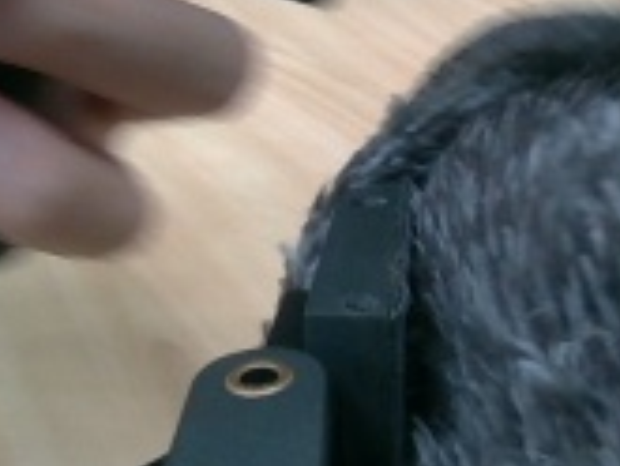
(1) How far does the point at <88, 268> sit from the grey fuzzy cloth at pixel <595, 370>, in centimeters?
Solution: 22.8cm
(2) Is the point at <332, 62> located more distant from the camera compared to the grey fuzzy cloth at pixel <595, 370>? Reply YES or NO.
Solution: YES
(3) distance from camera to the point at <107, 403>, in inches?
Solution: 9.0in
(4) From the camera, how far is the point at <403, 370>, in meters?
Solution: 0.073m
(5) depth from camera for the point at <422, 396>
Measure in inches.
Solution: 2.9in
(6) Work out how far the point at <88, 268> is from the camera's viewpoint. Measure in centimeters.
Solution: 27.5cm
